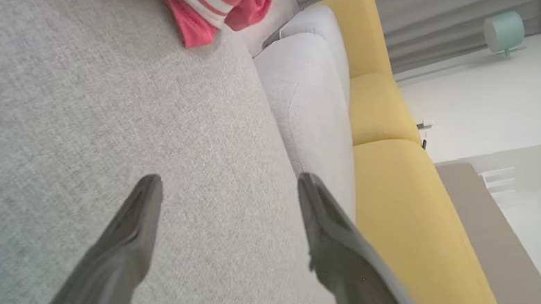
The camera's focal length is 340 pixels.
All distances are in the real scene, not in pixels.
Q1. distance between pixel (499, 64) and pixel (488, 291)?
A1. around 2666 mm

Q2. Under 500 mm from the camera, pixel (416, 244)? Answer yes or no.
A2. no

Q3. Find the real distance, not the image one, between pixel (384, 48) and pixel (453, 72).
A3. around 726 mm

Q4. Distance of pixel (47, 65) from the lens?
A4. around 118 mm

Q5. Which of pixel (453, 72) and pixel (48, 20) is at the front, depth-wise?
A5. pixel (48, 20)

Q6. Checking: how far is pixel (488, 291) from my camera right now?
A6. around 928 mm

